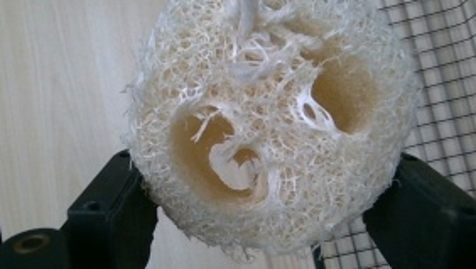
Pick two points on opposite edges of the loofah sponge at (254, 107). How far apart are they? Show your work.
Real size: about 5.6 cm
Edge pixels: (140, 76), (400, 148)
Size in the image = sqrt((400 - 140)^2 + (148 - 76)^2) = 270 px
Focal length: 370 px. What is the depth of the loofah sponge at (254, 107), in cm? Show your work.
Distance = focal length * real size / size in the image = 370 * 5.6 / 270 = 7.7 cm
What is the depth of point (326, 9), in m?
0.072
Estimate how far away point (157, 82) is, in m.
0.074
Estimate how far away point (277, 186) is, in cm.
7.4
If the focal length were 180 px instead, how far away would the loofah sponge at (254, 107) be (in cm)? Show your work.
Distance = focal length * real size / size in the image = 180 * 5.6 / 270 = 3.7 cm
